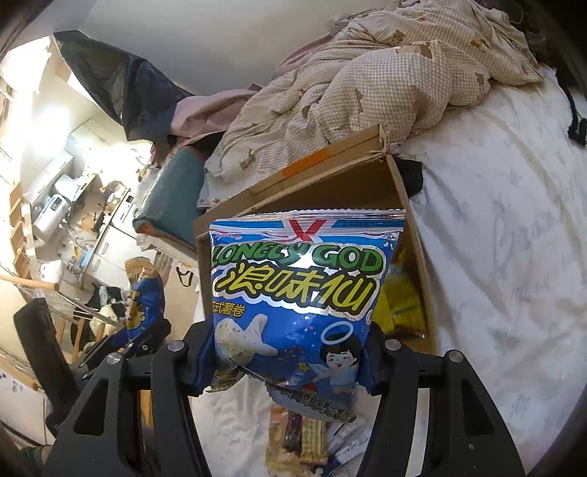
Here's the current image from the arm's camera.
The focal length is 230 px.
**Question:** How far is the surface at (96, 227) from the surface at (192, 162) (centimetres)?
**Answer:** About 245.3 centimeters

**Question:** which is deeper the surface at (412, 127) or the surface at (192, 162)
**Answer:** The surface at (192, 162)

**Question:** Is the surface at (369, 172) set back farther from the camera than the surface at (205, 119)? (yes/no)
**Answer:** No

